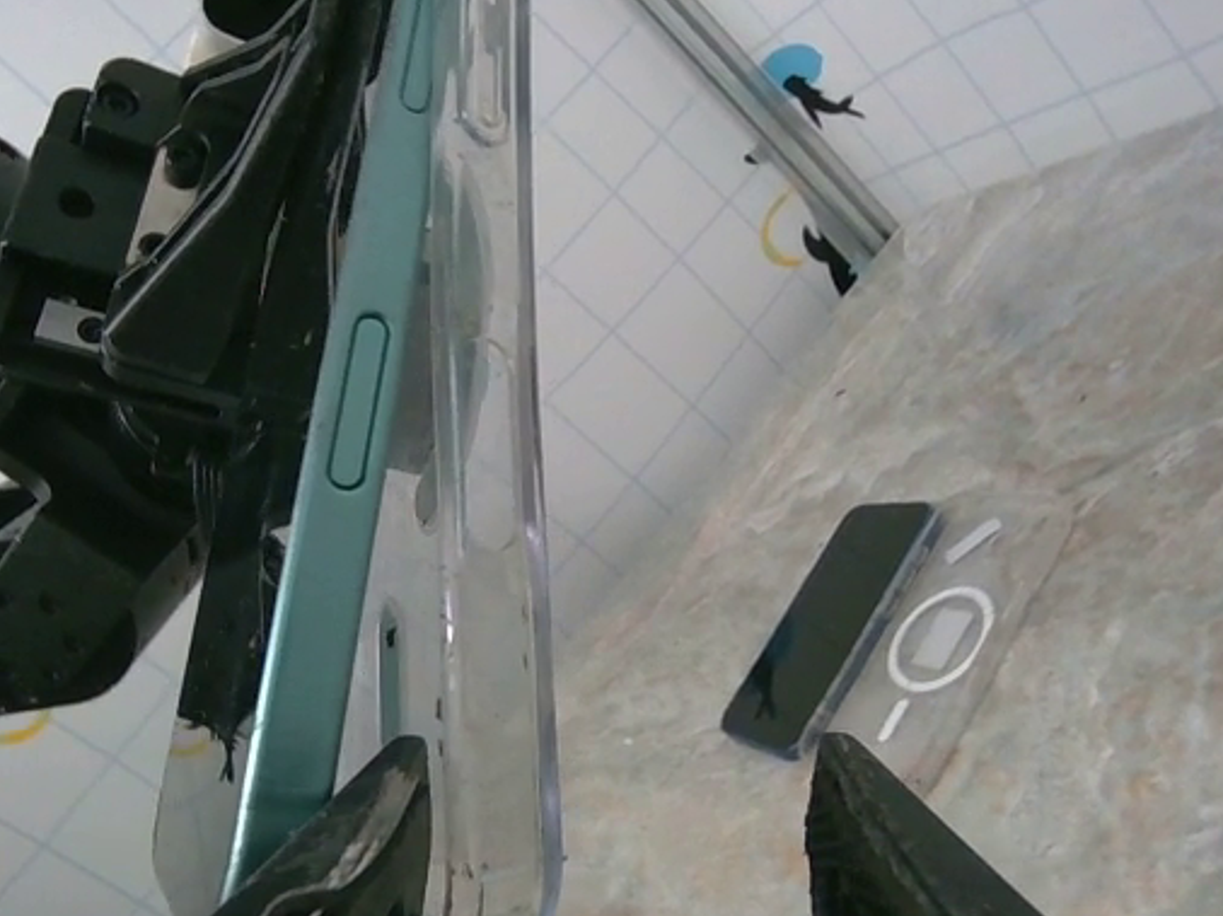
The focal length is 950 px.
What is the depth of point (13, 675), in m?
0.273
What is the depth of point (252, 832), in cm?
7.6
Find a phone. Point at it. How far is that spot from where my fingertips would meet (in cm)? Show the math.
Where the fingertips would meet: pixel (624, 786), depth: about 9.5 cm
Phone: pixel (822, 644), depth: about 46.4 cm
Forward = object depth - fingertip depth = 46.4 - 9.5 = 36.9 cm
Right of the fingertips: about 10.5 cm
Down from the fingertips: about 6.5 cm
Distance = sqrt(forward^2 + right^2 + down^2) = sqrt(36.9^2 + 10.5^2 + 6.5^2) = 38.9 cm
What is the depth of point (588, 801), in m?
0.547
